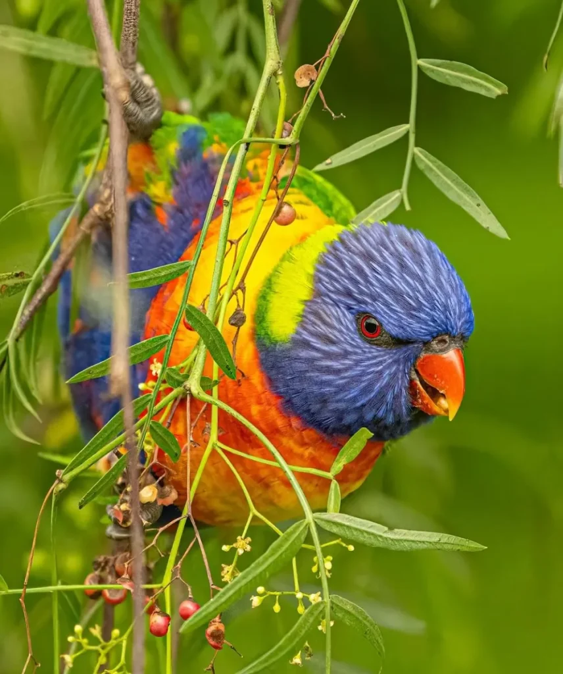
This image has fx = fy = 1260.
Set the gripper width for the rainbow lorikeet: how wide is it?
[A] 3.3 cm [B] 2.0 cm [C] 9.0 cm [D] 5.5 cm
C

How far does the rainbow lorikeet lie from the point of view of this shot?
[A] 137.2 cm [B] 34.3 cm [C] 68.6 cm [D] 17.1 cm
B

